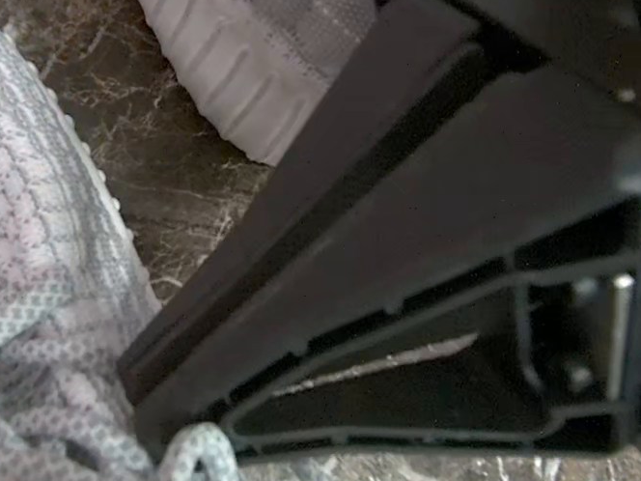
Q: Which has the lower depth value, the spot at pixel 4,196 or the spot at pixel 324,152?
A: The closer one is the spot at pixel 324,152.
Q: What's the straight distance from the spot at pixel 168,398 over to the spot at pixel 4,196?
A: Straight line: 2.4 in.
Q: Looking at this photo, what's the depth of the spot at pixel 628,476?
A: It's about 11.2 in away.
